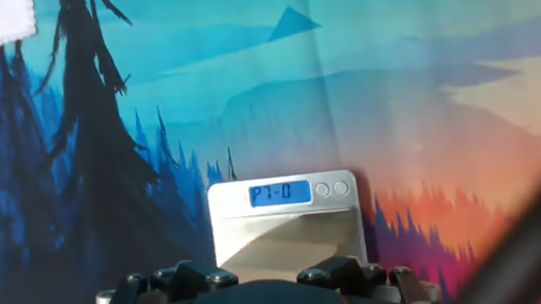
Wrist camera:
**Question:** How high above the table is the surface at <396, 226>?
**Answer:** 0.0 cm

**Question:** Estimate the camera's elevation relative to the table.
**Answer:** 32.4 cm

